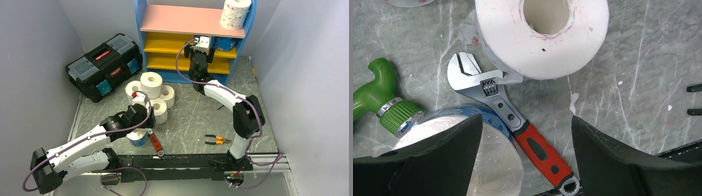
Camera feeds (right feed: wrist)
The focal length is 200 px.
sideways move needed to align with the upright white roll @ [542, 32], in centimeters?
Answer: 1.2 cm right.
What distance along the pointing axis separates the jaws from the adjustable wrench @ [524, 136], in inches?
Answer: 1.7 in.
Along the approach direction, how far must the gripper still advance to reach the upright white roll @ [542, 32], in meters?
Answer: 0.060 m.
